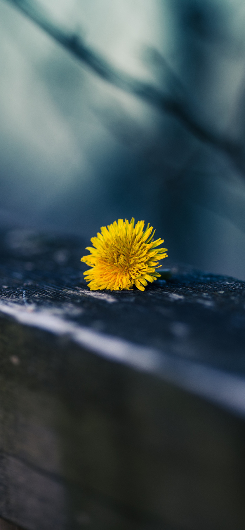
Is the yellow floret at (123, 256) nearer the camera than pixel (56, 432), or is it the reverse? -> pixel (56, 432)
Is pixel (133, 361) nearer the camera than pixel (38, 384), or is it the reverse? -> pixel (133, 361)
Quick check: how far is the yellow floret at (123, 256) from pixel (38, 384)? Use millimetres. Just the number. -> 59
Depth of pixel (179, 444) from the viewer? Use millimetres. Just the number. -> 105
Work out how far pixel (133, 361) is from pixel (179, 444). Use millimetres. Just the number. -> 25
